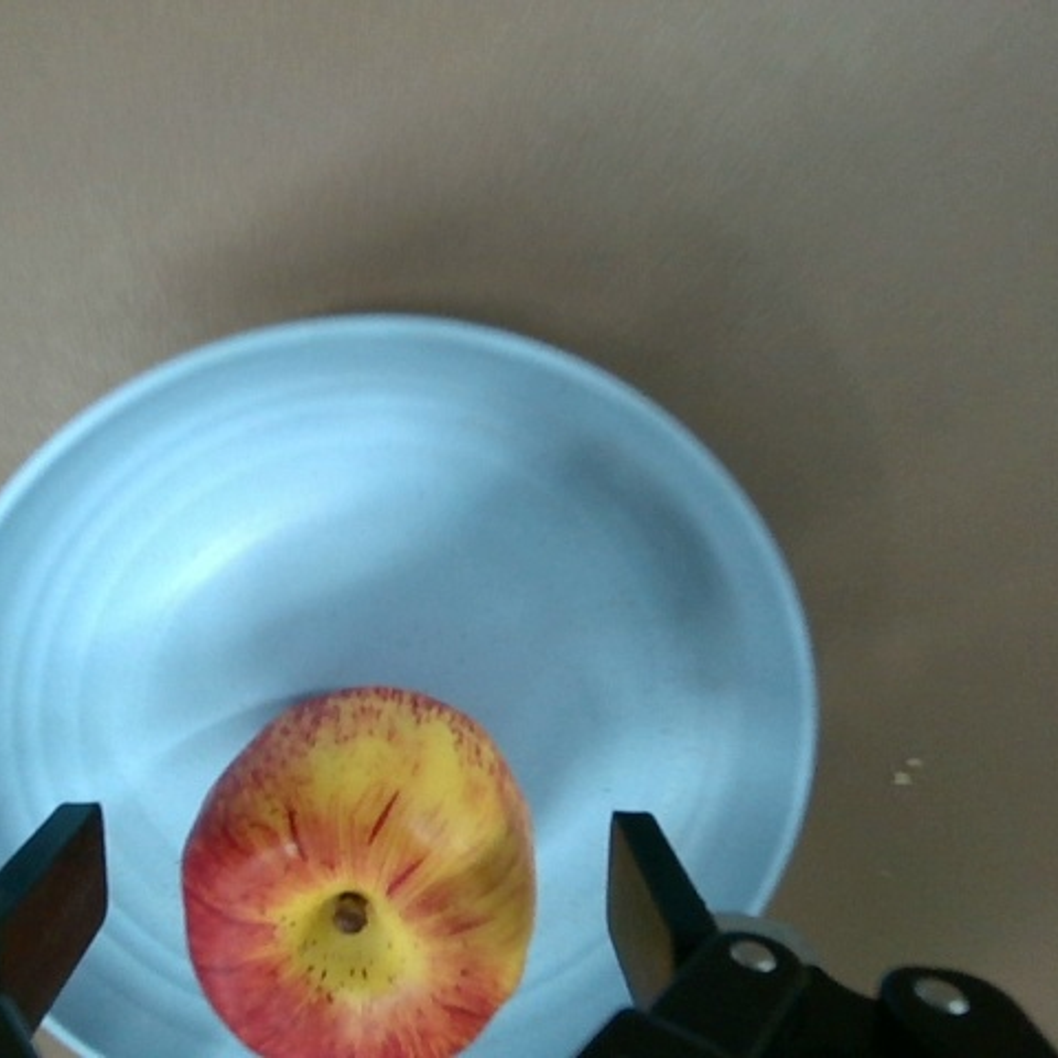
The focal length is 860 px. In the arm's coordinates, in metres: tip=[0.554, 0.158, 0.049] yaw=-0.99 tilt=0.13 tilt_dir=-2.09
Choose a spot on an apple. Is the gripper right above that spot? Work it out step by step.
Apple: pixel (353, 884)
Where the gripper would land: (358, 861)
Error right in the picture ≈ -0.001 m
Error up in the picture ≈ 0.001 m
Picture right, in the arm's axes = (cos(yaw), sin(yaw)) = (cos(-0.99), sin(-0.99)) = (0.549, -0.836)
Picture up, in the arm's axes = (-sin(yaw), cos(yaw)) = (0.836, 0.549)
Move = error right × picture right + error up × picture up = -0.001 × (0.549, -0.836) + 0.001 × (0.836, 0.549) = (0.000, 0.001) m
Goal = tip + move = (0.554, 0.158) + (0.000, 0.001) = (0.554, 0.159) m
Distance to move = √(0.000² + 0.001²) = 0.001 m
Lined up (within 0.02 m)? 0.001 < 0.02, so yes
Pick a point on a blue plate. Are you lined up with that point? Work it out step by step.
Blue plate: pixel (364, 488)
Where the gripper would land: (358, 861)
Error right in the picture ≈ 0.005 m
Error up in the picture ≈ 0.065 m
Picture right, in the arm's axes = (cos(yaw), sin(yaw)) = (cos(-0.99), sin(-0.99)) = (0.549, -0.836)
Picture up, in the arm's axes = (-sin(yaw), cos(yaw)) = (0.836, 0.549)
Move = error right × picture right + error up × picture up = 0.005 × (0.549, -0.836) + 0.065 × (0.836, 0.549) = (0.057, 0.032) m
Goal = tip + move = (0.554, 0.158) + (0.057, 0.032) = (0.611, 0.190) m
Distance to move = √(0.057² + 0.032²) = 0.065 m
Lined up (within 0.02 m)? 0.065 ≥ 0.02, so no
